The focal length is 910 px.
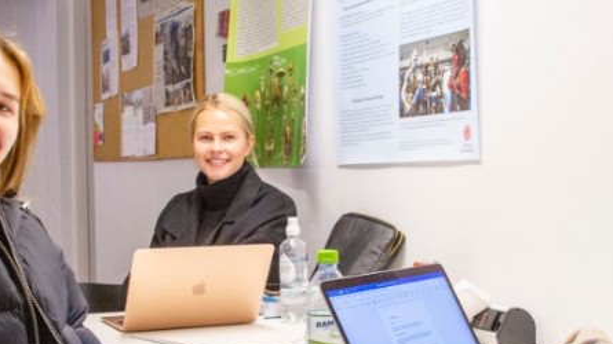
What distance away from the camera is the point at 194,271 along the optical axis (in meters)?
2.36

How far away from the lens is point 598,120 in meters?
1.88

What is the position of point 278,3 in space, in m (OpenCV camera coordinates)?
(-0.09, -0.60, 3.34)

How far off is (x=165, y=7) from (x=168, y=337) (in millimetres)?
2564

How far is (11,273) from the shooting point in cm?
163

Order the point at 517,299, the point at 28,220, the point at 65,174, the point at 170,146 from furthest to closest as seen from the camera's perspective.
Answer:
the point at 65,174, the point at 170,146, the point at 517,299, the point at 28,220

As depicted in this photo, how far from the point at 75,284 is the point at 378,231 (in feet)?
3.24

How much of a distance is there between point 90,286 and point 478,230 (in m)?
1.69

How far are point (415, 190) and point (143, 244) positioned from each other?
8.66ft

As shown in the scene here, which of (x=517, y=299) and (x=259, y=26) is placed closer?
(x=517, y=299)

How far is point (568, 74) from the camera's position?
1975mm

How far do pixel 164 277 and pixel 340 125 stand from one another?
2.89ft

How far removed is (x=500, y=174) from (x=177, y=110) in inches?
96.9

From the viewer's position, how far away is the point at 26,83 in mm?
1862

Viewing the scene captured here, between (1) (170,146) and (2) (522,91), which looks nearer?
(2) (522,91)

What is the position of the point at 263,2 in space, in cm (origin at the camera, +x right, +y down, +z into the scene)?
(-15, -63, 347)

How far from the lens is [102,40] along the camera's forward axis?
18.9 ft

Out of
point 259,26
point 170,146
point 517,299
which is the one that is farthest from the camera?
point 170,146

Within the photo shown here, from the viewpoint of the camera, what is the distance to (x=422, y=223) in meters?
2.56

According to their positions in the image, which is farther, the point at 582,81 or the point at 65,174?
the point at 65,174

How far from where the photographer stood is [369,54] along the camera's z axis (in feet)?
9.08

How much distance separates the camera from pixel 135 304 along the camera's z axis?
7.78ft

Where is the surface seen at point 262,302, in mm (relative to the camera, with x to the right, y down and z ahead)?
(-126, 381, 2687)
